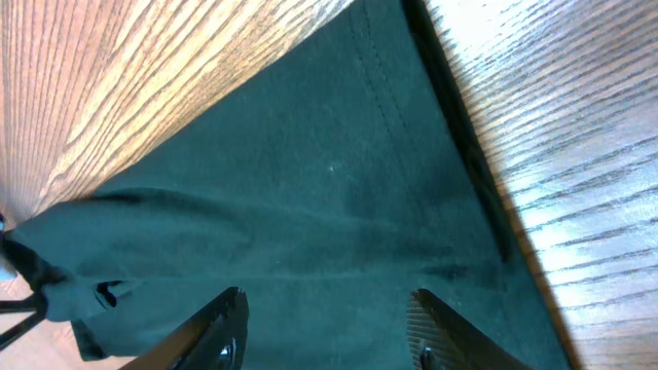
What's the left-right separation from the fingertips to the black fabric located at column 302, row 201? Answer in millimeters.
12 millimeters left
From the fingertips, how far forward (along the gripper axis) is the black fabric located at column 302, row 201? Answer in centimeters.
7.9 centimeters
